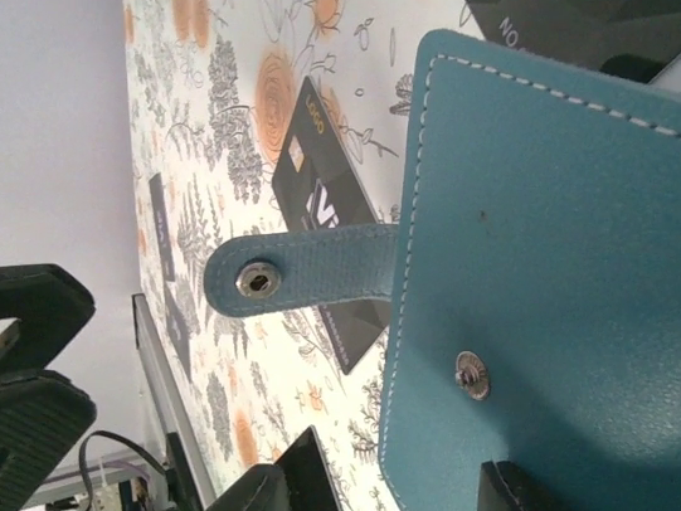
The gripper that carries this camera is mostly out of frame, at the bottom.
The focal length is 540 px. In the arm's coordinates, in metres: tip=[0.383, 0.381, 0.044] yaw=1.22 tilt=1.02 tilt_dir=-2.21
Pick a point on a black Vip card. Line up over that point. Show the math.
Black Vip card: at (320, 195)
Going straight down, the gripper lands at: (462, 465)
Gap right in the image: about -0.092 m
Gap up in the image: about 0.050 m
Image right, in the arm's axes = (cos(yaw), sin(yaw)) = (cos(1.22), sin(1.22)) = (0.344, 0.939)
Image up, in the arm's axes = (-sin(yaw), cos(yaw)) = (-0.939, 0.344)
Move = gap right * image right + gap up * image up = -0.092 * (0.344, 0.939) + 0.050 * (-0.939, 0.344) = (-0.079, -0.069) m
New position = tip + move = (0.383, 0.381) + (-0.079, -0.069) = (0.304, 0.312) m
Distance to move = sqrt((-0.079)^2 + (-0.069)^2) = 0.105 m
Lined up before the move (within 0.02 m)? 0.105 >= 0.02, so no
